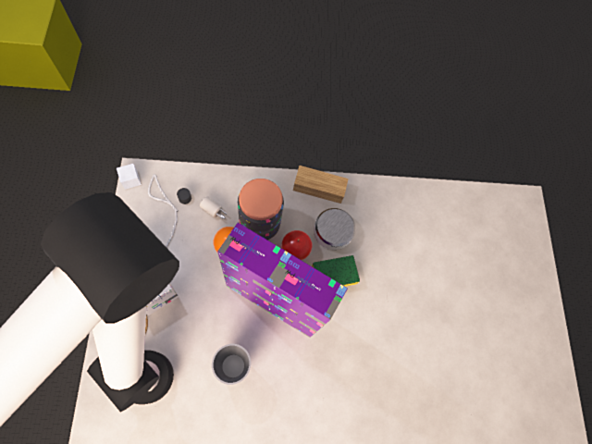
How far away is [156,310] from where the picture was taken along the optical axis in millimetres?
864

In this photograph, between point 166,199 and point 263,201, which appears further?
point 166,199

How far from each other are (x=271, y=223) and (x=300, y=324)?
0.637 ft

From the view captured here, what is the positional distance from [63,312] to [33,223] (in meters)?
1.731

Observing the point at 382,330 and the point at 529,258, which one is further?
the point at 529,258

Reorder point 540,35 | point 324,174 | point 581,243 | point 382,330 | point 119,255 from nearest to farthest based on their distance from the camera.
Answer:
1. point 119,255
2. point 382,330
3. point 324,174
4. point 581,243
5. point 540,35

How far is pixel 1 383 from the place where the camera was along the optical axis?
0.344 metres

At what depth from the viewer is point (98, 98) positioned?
6.696 ft

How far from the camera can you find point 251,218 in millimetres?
823

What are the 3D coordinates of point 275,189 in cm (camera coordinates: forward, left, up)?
(83.1, 3.9, 6.1)

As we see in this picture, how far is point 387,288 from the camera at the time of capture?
92.3 centimetres

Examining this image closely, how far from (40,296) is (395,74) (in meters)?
2.184

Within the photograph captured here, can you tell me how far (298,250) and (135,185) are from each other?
37.8 centimetres

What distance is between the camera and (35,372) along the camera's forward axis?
0.349 metres

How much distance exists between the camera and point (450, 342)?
0.896 m

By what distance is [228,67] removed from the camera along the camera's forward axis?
2167mm

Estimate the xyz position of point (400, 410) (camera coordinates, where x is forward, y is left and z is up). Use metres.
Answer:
(0.842, -0.198, -0.357)

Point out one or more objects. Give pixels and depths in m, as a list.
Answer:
- box [278, 281]: 0.656 m
- cup [230, 363]: 0.840 m
- sponge [339, 269]: 0.900 m
- jar [261, 207]: 0.815 m
